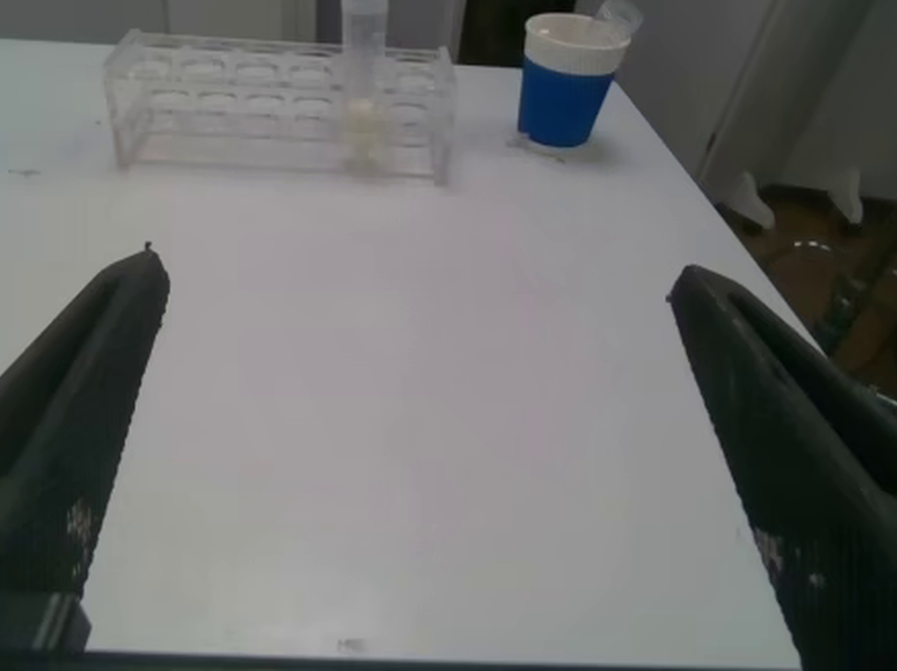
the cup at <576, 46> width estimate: 6.4 cm
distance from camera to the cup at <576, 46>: 47.3 cm
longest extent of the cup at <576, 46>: 10.0 cm
